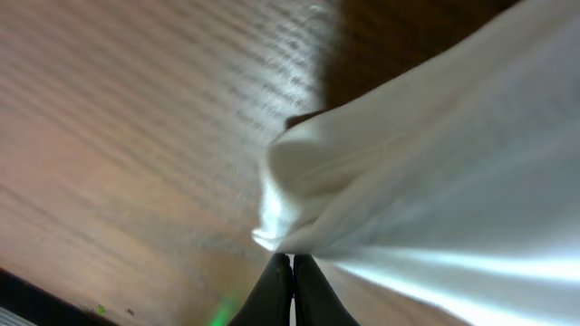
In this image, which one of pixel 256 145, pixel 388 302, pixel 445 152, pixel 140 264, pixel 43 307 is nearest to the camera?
pixel 445 152

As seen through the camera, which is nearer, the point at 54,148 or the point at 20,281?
the point at 54,148

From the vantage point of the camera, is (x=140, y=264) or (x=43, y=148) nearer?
(x=43, y=148)

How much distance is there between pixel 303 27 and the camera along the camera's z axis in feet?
0.206

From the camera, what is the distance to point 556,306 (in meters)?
0.079

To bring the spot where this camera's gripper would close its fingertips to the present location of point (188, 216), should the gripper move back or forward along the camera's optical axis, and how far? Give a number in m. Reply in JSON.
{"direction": "forward", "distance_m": 0.021}

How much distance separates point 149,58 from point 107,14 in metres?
0.014

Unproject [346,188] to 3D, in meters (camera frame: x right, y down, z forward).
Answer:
(0.014, 0.007, 0.077)

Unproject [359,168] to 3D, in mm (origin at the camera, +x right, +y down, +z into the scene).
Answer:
(17, 1, 75)

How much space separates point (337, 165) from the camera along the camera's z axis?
0.250 feet

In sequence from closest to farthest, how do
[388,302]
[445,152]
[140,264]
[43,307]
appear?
[445,152] → [388,302] → [140,264] → [43,307]

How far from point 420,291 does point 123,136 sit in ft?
0.360

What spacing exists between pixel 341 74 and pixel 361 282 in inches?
2.96

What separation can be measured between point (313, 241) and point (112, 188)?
8.7 cm

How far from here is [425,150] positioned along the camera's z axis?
0.211 feet

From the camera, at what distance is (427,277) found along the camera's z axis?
0.283 ft

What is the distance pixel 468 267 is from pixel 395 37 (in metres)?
0.064

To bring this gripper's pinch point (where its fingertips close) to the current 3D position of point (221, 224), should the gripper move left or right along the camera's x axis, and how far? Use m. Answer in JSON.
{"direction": "left", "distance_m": 0.026}

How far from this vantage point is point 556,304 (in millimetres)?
79

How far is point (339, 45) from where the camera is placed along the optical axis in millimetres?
63

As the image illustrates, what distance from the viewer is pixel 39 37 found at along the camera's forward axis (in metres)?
0.085

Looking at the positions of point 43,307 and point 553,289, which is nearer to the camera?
point 553,289

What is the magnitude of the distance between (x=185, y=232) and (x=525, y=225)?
0.115 metres

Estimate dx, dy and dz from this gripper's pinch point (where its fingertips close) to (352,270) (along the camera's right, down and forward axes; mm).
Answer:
(20, 1, 0)

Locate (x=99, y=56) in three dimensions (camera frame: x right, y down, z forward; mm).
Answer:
(-55, -30, 83)

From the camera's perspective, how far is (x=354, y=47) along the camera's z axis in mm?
62

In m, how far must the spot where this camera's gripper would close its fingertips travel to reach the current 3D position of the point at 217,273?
0.056
